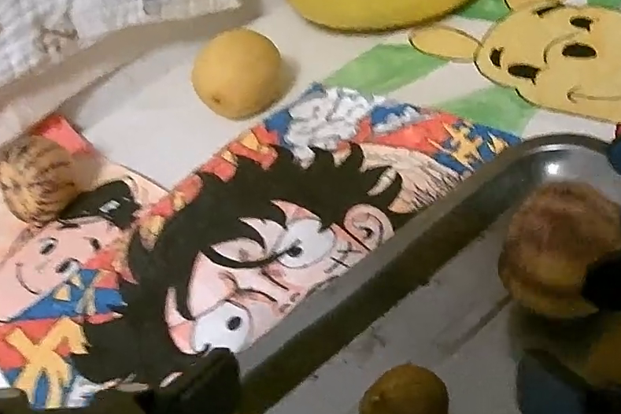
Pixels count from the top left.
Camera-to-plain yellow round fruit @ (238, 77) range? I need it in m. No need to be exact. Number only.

0.35

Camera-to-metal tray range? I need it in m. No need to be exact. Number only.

0.23

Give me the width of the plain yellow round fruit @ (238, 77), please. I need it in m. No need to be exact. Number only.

0.06

